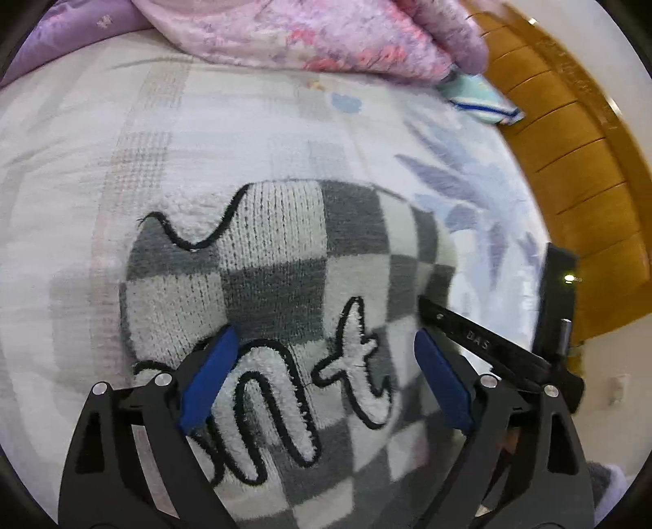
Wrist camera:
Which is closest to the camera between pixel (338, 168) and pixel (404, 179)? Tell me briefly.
Closer: pixel (338, 168)
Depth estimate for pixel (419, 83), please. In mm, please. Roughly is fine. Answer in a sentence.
I'd estimate 490 millimetres.
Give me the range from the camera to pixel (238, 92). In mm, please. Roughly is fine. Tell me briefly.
Looks like 253 millimetres.
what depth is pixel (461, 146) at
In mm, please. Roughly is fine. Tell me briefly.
Roughly 484 millimetres from the viewpoint.
